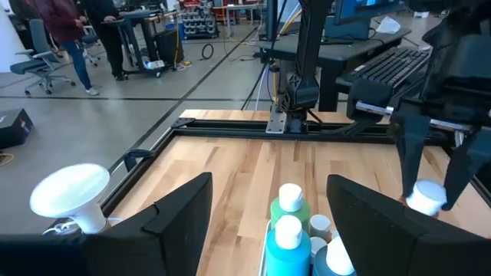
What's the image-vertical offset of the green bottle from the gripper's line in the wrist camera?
down: 0.113 m
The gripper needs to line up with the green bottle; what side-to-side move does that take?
right: 0.037 m
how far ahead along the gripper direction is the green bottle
0.150 m
